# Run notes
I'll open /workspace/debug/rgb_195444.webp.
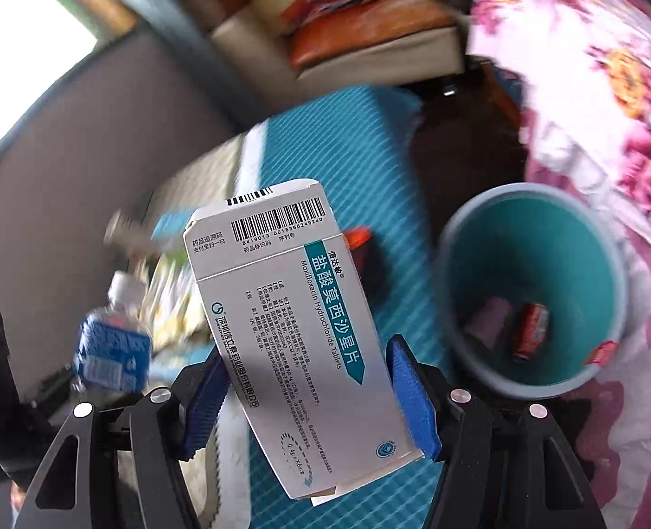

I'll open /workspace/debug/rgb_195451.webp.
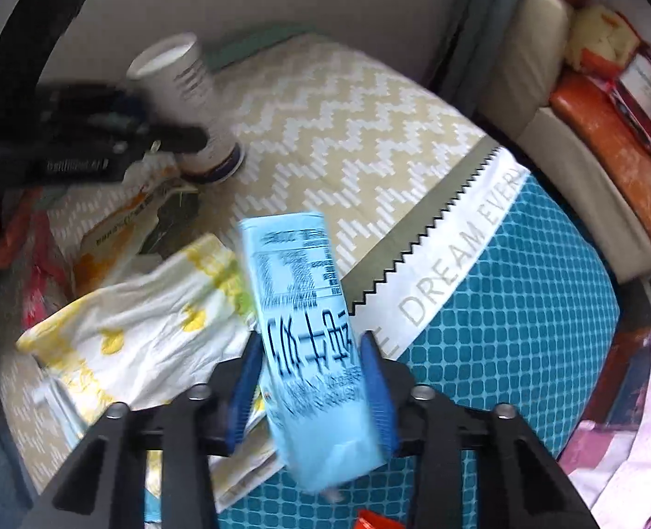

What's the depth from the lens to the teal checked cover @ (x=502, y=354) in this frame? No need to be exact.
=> About 7 inches
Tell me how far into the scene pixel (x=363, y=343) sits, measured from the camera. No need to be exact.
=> About 4 inches
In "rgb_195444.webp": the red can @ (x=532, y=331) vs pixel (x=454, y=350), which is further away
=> The red can @ (x=532, y=331)
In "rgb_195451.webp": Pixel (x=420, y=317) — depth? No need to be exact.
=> About 7 inches
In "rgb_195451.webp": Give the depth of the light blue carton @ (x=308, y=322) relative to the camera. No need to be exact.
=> About 4 inches
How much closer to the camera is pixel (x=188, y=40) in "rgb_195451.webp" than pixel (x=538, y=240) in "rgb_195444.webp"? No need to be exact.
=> 8 inches
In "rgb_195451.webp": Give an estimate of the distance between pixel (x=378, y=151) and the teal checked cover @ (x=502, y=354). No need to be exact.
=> About 7 inches
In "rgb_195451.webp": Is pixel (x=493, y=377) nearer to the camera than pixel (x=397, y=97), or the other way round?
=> Pixel (x=493, y=377)
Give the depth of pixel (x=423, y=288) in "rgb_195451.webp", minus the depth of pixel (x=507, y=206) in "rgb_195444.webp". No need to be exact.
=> -4 inches
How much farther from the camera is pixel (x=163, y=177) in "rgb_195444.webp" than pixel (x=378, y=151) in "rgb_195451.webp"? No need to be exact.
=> 20 inches
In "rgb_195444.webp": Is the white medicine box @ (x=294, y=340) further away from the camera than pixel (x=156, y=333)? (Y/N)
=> N
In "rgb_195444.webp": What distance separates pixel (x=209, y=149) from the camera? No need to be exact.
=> About 38 inches
